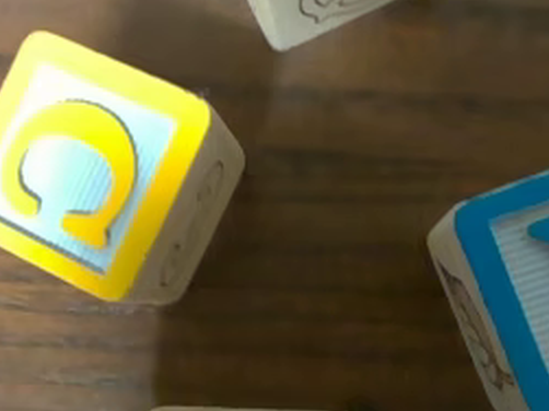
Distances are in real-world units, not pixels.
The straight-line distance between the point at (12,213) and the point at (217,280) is 4 cm.
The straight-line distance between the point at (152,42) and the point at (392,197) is 5 cm.
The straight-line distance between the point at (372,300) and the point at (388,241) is 1 cm.
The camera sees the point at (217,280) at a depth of 12 cm.
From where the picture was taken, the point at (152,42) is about 13 cm away.
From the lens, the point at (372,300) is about 12 cm away.
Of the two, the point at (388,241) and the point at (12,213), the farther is the point at (388,241).
